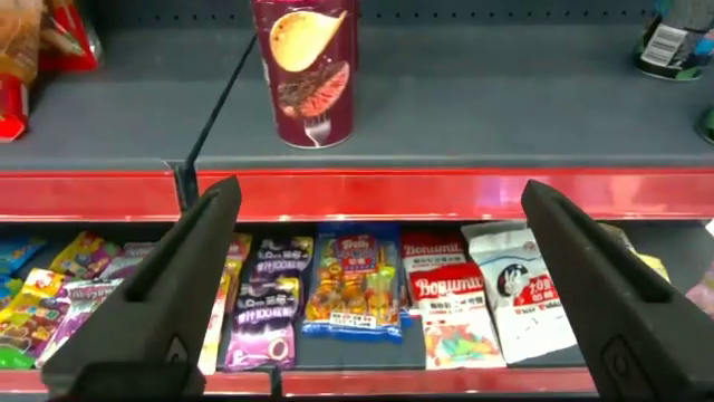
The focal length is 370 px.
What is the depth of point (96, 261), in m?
0.699
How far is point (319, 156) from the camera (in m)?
0.276
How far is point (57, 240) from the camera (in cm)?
74.7
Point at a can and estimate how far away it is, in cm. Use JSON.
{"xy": [304, 27], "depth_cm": 22.6}
